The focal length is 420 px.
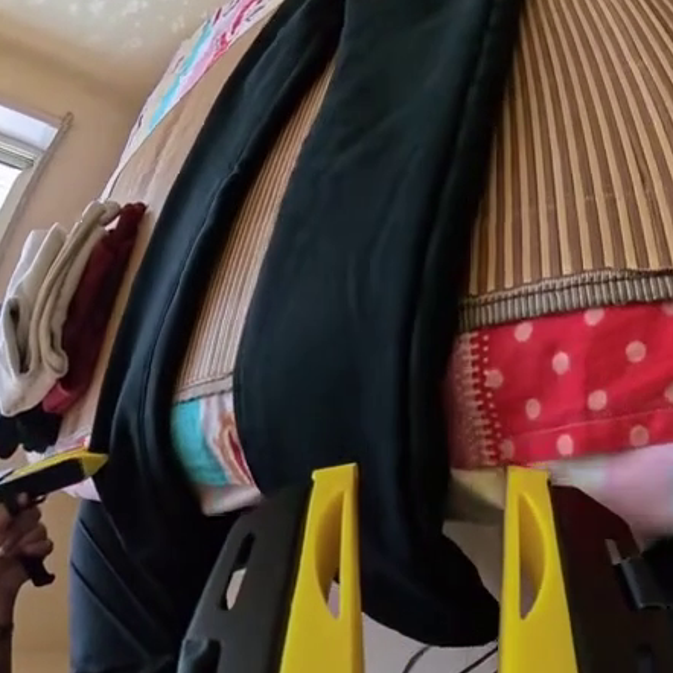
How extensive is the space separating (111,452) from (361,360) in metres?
0.289

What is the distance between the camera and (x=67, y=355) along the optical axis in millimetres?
539

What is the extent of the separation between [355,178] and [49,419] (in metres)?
0.743

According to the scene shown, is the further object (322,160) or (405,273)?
(322,160)

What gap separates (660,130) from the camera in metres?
0.134

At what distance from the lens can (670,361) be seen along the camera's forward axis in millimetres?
107

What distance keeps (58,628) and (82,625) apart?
126.3cm

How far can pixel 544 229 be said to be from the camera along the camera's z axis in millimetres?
152

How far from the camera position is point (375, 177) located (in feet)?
0.716

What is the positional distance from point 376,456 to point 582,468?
0.260ft

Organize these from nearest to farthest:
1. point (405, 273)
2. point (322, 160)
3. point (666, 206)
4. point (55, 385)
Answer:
point (666, 206), point (405, 273), point (322, 160), point (55, 385)

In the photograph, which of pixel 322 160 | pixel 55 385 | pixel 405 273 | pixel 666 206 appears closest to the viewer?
pixel 666 206

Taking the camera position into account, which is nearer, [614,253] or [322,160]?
[614,253]

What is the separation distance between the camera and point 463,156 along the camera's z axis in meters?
0.189

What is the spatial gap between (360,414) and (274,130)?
30.7 cm

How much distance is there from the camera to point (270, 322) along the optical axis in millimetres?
233

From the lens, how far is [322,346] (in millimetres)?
199

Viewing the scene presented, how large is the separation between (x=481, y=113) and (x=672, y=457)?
177 millimetres

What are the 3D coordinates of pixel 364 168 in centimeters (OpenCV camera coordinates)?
(1.2, -9.1, 22.8)

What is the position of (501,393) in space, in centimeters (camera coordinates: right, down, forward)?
(6.0, 1.9, 14.8)

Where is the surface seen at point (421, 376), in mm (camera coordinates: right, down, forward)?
(32, 15, 159)

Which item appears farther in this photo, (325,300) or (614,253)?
(325,300)

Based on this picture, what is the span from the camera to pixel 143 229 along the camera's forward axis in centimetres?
63.3
